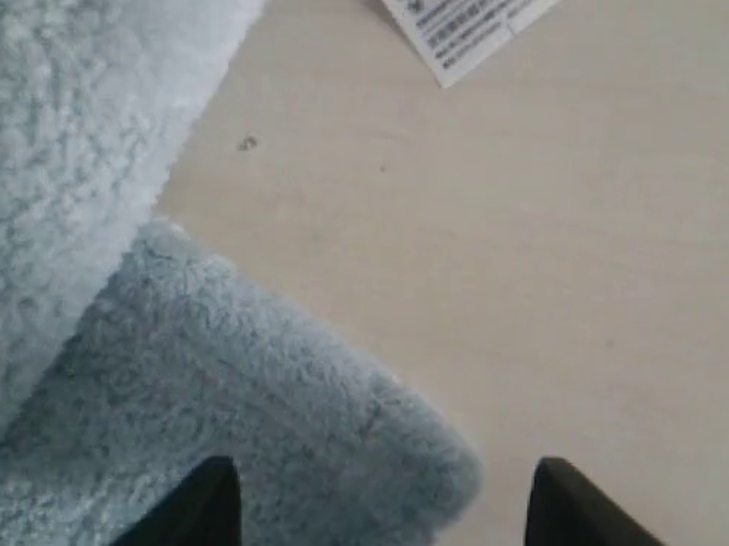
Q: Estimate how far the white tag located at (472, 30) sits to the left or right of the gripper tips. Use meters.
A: Roughly 0.015 meters right.
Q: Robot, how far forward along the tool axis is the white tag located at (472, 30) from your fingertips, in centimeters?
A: Roughly 3.0 centimeters ahead of the tips.
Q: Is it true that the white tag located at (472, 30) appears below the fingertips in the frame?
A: No.
